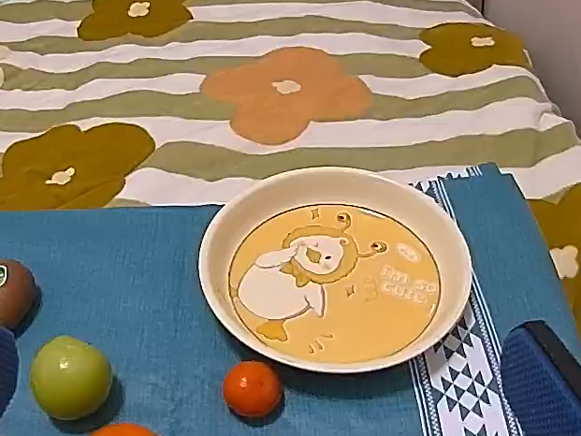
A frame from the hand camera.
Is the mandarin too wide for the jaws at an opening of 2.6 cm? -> Yes
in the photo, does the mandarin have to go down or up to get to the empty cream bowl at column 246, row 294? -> Up
